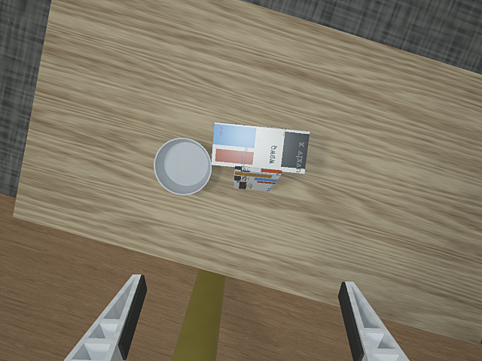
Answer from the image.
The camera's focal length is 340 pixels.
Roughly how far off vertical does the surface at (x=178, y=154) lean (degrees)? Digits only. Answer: 90
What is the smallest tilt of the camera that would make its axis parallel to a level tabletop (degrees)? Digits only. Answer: 80
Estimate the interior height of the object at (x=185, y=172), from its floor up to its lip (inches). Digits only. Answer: 1
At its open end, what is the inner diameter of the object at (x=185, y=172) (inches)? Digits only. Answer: 3
